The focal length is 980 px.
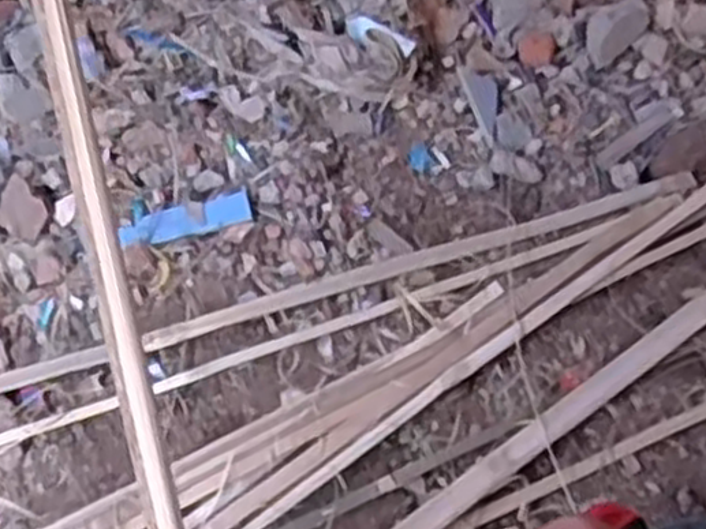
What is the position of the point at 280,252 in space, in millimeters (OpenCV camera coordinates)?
(-80, -13, 1090)

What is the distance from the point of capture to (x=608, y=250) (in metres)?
1.04

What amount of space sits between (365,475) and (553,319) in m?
0.25

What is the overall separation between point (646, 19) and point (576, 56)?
0.10 metres

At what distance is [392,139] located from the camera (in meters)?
1.17

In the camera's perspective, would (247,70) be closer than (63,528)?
No

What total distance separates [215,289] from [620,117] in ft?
1.68

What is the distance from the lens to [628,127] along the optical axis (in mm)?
1138

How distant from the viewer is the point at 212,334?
1.06 meters

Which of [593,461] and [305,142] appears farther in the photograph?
[305,142]

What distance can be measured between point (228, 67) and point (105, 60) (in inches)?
5.96

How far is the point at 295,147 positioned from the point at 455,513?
18.27 inches

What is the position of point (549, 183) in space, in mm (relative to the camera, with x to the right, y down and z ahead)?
(223, -92, 1110)

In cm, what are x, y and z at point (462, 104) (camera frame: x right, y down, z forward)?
(13.0, -19.1, 116.1)

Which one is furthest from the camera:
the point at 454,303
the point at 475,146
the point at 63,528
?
the point at 475,146

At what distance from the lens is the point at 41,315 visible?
3.513ft

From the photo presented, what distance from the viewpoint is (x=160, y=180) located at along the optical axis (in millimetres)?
1155

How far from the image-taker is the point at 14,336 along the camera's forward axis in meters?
1.06

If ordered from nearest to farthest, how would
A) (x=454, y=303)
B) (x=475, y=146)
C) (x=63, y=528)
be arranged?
1. (x=63, y=528)
2. (x=454, y=303)
3. (x=475, y=146)

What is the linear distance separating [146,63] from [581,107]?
52.8cm

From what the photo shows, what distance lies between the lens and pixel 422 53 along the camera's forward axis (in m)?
1.19

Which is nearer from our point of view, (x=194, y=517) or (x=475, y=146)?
(x=194, y=517)

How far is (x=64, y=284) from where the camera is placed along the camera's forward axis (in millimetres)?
1087
